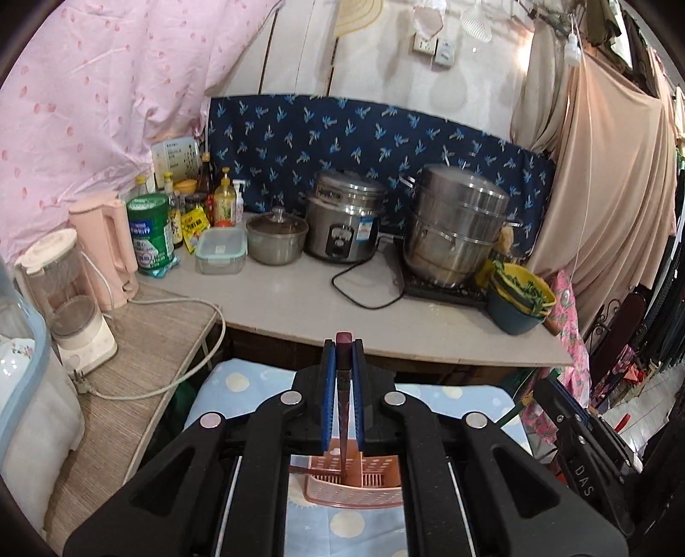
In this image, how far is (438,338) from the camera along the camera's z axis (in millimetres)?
620

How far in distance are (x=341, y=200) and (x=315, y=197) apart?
0.089 metres

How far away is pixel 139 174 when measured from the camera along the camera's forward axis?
594 mm

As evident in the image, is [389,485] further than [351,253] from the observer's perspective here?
No

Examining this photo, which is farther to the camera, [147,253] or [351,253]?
[351,253]

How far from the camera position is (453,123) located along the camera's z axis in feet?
2.602

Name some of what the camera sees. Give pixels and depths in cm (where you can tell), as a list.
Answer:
- rice cooker (343, 227): 74.5 cm
- counter (300, 300): 65.3 cm
- pink utensil basket (355, 484)
- dotted blue cloth (240, 386): 45.1 cm
- steamer pot (454, 227): 63.7 cm
- dark red chopstick (343, 411)

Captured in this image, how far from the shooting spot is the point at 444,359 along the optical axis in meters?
0.567

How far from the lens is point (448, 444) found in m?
0.061

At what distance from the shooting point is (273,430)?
0.201ft

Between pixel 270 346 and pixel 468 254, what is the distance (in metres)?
0.587

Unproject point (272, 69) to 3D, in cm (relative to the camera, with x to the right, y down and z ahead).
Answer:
(-29.3, -85.9, 80.4)

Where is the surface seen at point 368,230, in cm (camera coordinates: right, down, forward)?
(7.6, -14.1, 78.1)

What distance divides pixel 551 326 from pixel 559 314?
0.113m

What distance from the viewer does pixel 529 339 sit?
67.1 centimetres

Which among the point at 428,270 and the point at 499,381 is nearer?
the point at 428,270

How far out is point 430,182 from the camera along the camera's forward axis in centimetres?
65.0

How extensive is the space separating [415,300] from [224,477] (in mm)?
733
